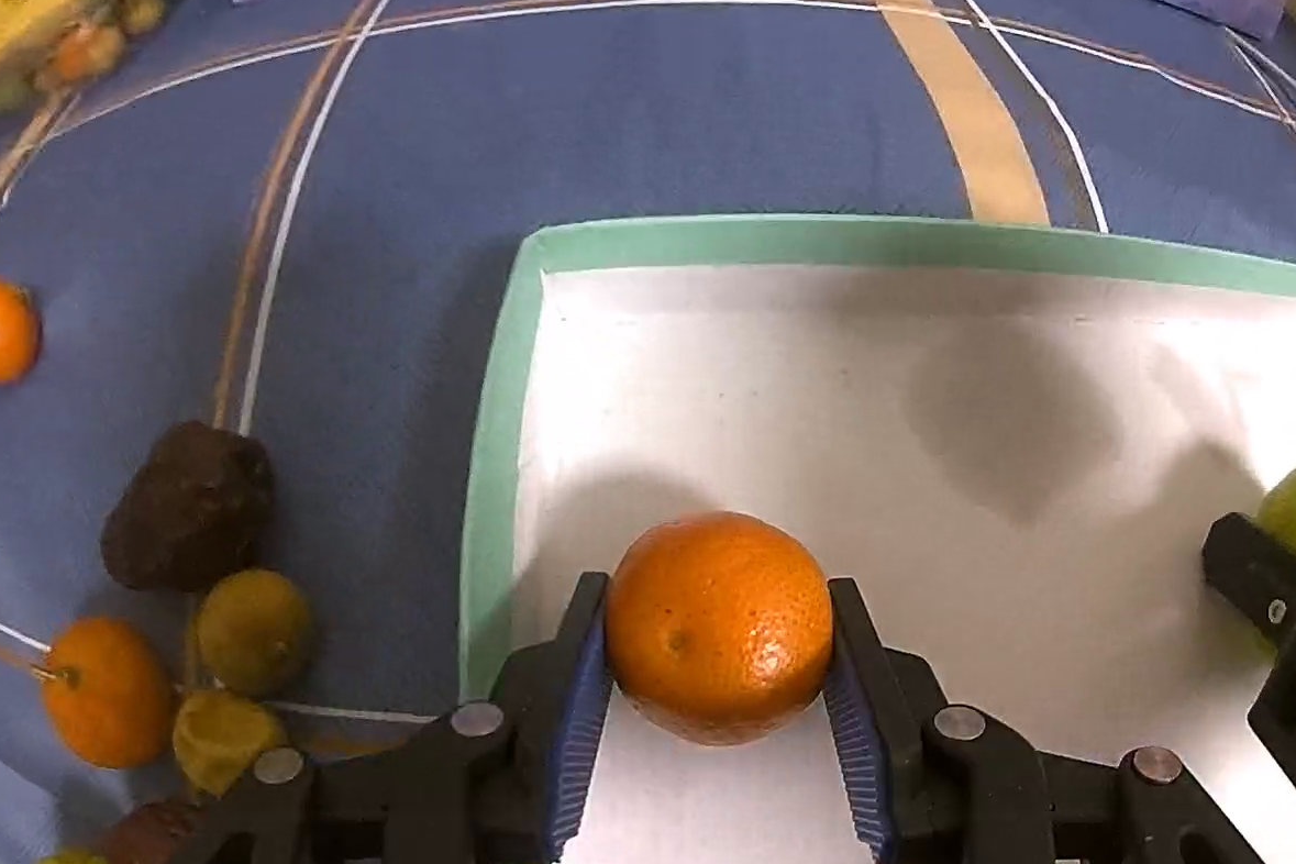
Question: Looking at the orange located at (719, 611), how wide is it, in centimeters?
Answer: 3.5 centimetres

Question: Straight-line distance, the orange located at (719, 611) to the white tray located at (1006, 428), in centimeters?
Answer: 8.8 centimetres

